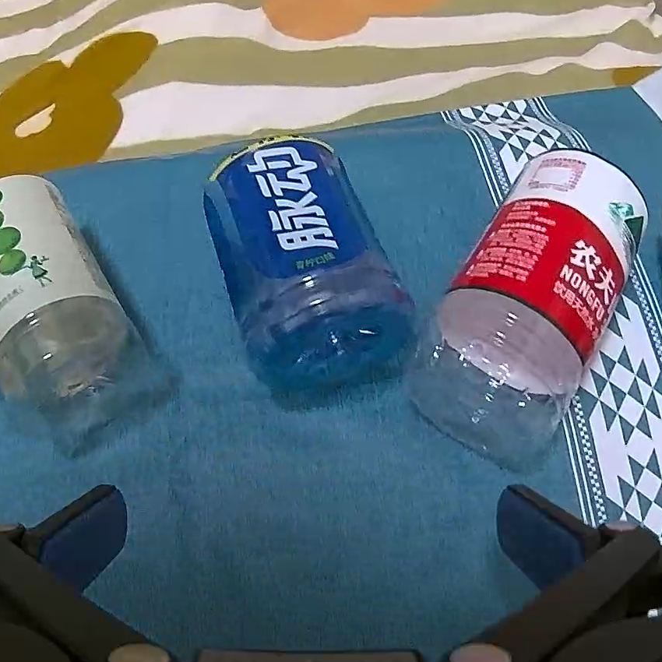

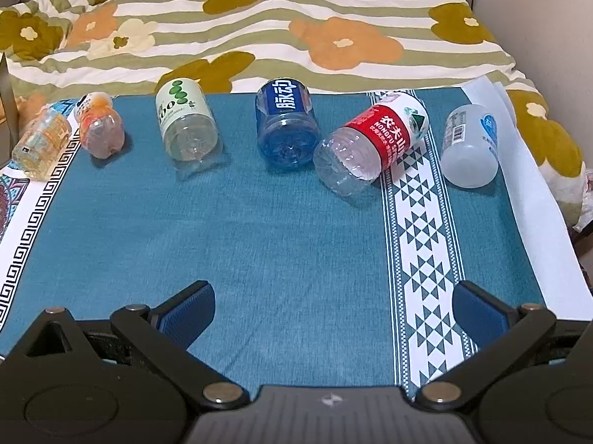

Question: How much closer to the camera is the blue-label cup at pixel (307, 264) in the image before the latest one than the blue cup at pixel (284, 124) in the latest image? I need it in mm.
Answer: 154 mm.

